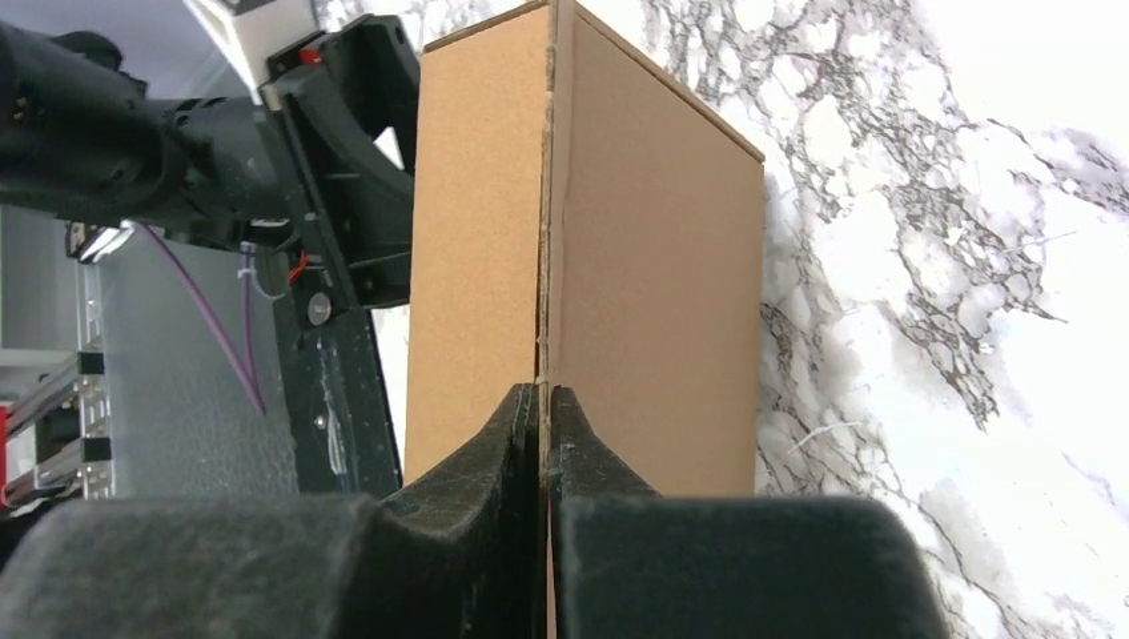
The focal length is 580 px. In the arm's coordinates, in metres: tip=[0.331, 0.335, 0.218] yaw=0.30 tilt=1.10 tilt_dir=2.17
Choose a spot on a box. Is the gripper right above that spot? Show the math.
Box: at (586, 242)
Going straight down, the gripper lands at: (633, 398)
Gap right in the picture ≈ 0.000 m
Gap up in the picture ≈ 0.046 m
Picture right, in the arm's axes = (cos(yaw), sin(yaw)) = (cos(0.30), sin(0.30)) = (0.955, 0.296)
Picture up, in the arm's axes = (-sin(yaw), cos(yaw)) = (-0.296, 0.955)
Move = gap right × picture right + gap up × picture up = 0.000 × (0.955, 0.296) + 0.046 × (-0.296, 0.955) = (-0.014, 0.044) m
Goal = tip + move = (0.331, 0.335) + (-0.014, 0.044) = (0.317, 0.379) m
Length of the move = √((-0.014)² + 0.044²) = 0.046 m
Lined up (within 0.02 m)? 0.046 ≥ 0.02, so no
